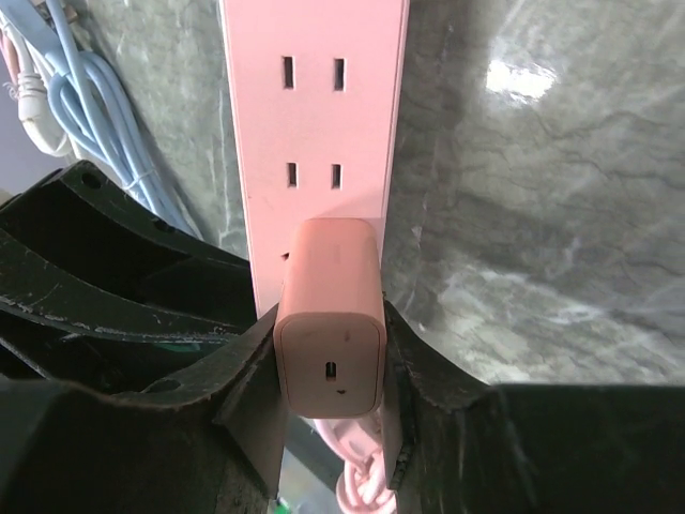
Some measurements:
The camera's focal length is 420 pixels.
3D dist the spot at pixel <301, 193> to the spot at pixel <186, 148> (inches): 6.9
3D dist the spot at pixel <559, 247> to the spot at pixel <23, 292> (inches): 6.5
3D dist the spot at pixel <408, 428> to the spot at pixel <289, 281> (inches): 2.0
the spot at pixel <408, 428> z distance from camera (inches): 3.0
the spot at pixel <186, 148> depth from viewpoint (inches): 10.5
